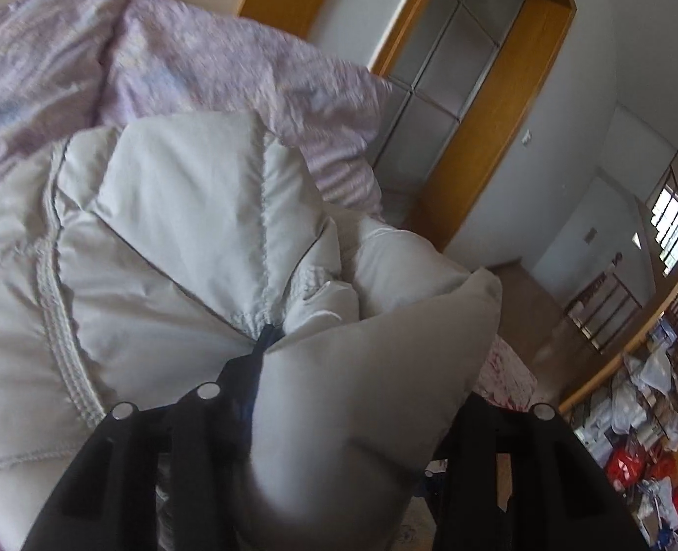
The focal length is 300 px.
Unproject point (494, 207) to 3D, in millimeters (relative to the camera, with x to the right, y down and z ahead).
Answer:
(944, -404, 1626)

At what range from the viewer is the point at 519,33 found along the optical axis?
0.923 m

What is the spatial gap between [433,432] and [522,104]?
1583 mm

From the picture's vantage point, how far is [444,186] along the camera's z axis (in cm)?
155.1

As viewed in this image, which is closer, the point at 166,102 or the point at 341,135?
the point at 166,102

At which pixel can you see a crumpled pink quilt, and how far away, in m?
[166,49], 0.287 m

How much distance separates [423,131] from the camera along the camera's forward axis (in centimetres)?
131.7

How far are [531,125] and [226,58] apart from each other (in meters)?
1.515

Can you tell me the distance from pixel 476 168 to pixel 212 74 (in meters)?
1.393

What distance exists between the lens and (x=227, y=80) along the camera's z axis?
0.356 m

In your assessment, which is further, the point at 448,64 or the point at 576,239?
the point at 576,239

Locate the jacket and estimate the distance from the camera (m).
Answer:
[181,216], 0.127 m

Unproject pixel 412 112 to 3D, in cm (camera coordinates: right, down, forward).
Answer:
(33.0, -72.6, 118.5)

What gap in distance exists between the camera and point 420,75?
40.71 inches

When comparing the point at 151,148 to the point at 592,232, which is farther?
the point at 592,232

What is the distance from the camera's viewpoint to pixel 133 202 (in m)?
0.134

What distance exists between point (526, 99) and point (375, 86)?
103.8 centimetres

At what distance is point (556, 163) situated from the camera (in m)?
1.734

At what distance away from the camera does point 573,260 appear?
3.189m
